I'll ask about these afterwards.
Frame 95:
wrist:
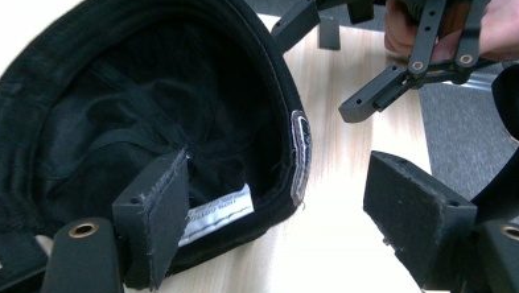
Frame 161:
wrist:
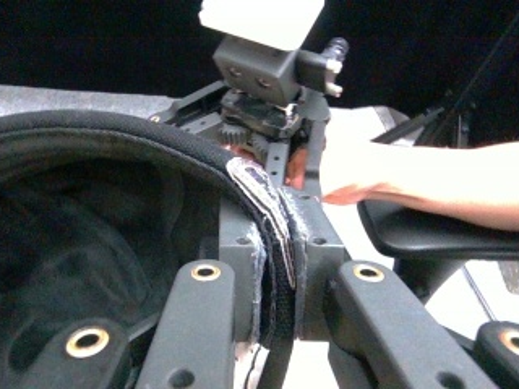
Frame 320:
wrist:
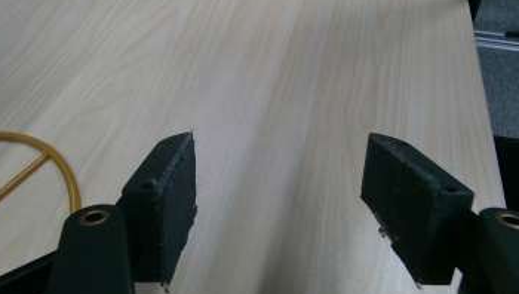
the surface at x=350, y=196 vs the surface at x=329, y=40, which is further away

The surface at x=329, y=40

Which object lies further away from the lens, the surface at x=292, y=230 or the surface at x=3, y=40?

The surface at x=3, y=40

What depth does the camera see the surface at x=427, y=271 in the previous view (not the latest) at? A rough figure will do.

434mm

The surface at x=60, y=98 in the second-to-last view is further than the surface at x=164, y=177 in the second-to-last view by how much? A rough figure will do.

1247mm

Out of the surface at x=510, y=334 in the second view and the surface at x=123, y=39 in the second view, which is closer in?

The surface at x=510, y=334 in the second view

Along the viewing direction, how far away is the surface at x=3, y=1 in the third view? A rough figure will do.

297mm

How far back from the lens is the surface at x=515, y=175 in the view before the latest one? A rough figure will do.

331mm

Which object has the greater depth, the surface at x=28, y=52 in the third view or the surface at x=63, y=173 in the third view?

The surface at x=28, y=52 in the third view

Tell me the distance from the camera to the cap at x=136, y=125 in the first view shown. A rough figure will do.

206mm

